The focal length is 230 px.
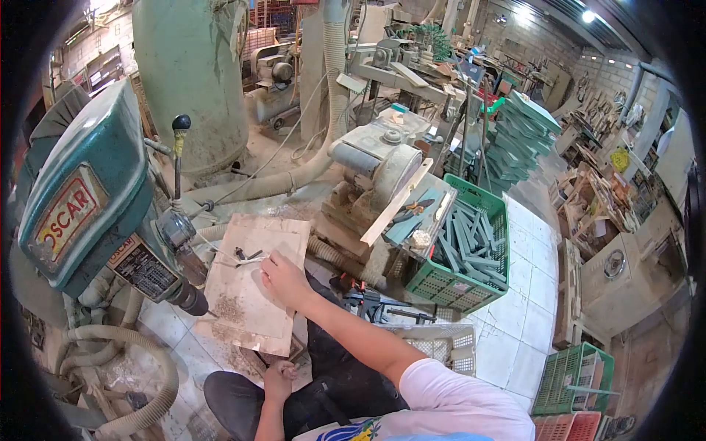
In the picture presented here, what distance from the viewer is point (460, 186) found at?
3.980ft

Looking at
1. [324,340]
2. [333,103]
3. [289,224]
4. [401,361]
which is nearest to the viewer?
[401,361]

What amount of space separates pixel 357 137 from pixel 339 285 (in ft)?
2.10

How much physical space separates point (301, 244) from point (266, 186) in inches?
31.33

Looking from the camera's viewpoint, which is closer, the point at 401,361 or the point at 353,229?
the point at 401,361

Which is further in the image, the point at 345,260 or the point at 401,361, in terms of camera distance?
the point at 345,260

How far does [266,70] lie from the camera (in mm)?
1408

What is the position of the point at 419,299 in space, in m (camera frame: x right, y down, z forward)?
(0.308, 0.370, 1.043)

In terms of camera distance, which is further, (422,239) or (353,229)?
(353,229)

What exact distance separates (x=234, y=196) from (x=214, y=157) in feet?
0.89

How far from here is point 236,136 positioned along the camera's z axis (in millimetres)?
1102

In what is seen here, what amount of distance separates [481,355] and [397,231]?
0.87 meters

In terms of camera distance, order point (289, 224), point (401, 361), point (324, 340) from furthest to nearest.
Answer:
point (289, 224), point (324, 340), point (401, 361)

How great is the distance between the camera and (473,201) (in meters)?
1.24

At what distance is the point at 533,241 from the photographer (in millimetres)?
1377

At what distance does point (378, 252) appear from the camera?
3.757ft

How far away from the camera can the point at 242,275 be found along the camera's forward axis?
0.51m

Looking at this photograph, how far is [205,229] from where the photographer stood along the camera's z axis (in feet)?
3.35

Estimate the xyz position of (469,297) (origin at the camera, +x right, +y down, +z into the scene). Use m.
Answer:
(0.508, 0.328, 0.895)

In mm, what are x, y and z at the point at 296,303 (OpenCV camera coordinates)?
(-127, 168, 452)

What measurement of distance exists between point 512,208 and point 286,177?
1680mm

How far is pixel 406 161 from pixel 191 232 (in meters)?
0.53

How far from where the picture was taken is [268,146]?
1645 mm
